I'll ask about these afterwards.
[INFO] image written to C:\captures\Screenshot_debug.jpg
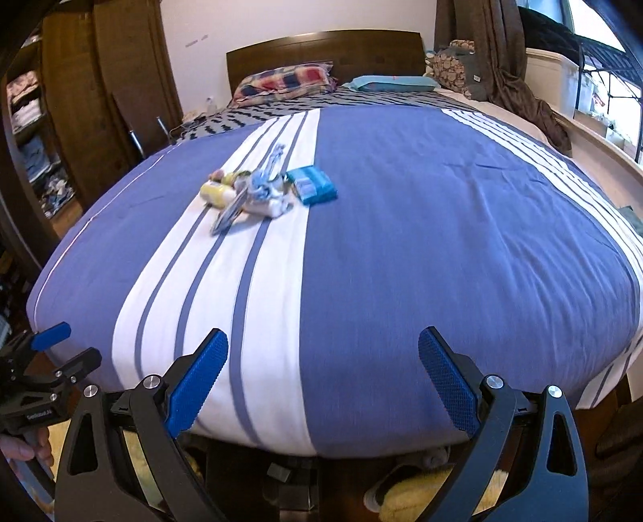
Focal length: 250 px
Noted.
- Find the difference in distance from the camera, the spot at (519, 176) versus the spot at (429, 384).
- 16.8 centimetres
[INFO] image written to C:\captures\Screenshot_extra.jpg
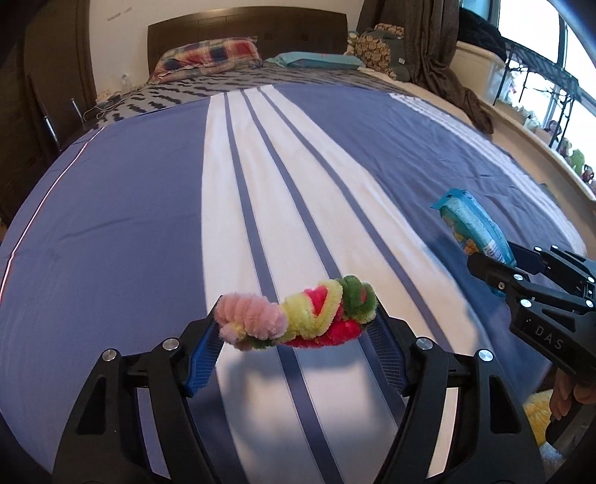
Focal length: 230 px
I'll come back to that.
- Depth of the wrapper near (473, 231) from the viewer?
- 13.1 centimetres
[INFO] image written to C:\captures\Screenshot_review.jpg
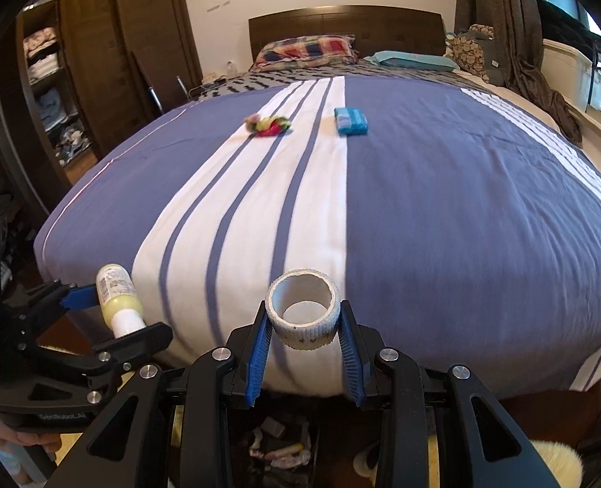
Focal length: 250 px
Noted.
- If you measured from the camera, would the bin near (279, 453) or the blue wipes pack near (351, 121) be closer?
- the blue wipes pack
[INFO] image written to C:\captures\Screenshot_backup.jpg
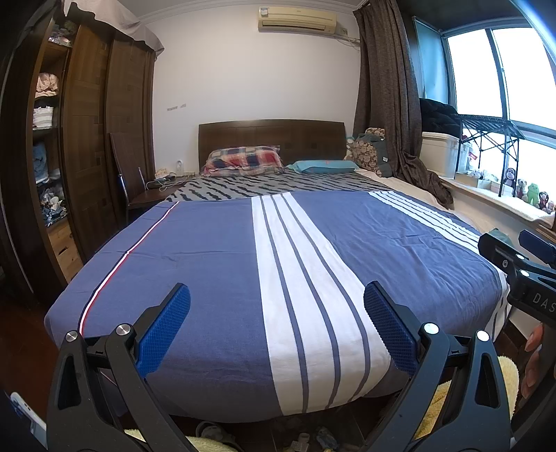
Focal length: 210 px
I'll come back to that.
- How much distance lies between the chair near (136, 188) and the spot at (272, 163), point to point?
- 118.3 centimetres
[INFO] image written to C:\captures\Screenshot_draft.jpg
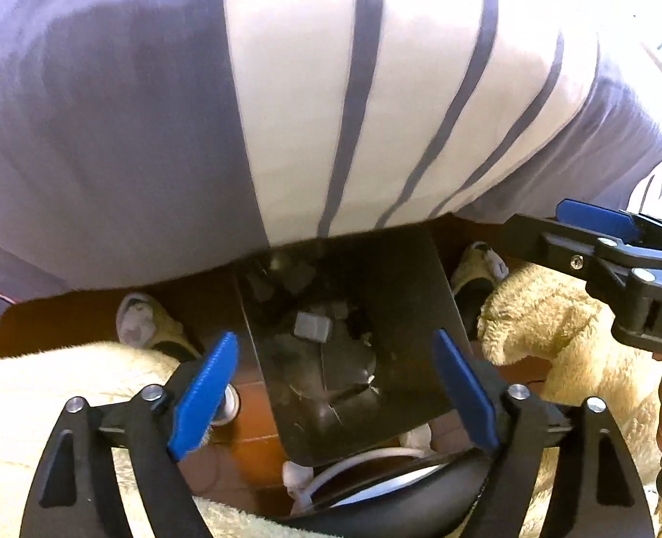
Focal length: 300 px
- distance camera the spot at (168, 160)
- 11.1 centimetres
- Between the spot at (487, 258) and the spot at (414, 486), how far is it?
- 39.9 centimetres
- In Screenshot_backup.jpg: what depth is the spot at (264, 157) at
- 167.0 centimetres
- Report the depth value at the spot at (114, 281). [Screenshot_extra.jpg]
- 15.6 centimetres
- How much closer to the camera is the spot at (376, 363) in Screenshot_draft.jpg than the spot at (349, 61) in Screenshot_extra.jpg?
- 68.8 centimetres
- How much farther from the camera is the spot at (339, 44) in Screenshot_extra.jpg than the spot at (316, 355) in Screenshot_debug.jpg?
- 112.6 centimetres
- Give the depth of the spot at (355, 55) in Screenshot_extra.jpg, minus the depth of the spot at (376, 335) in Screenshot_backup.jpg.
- 100.6 centimetres
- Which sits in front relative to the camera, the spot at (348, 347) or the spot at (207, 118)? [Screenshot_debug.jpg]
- the spot at (348, 347)
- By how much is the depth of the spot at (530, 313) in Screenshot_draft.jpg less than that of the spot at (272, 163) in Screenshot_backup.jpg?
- 135.3 centimetres
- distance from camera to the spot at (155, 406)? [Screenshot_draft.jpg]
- 6.8 centimetres
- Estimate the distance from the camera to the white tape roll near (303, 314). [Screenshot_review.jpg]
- 12.4 centimetres
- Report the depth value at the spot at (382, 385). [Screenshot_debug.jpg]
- 14.0 centimetres
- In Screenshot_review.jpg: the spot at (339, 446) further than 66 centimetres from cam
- no
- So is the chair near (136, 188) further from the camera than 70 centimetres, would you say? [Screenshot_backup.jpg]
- yes
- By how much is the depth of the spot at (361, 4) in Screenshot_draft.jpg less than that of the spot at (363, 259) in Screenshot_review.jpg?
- 9.4 centimetres
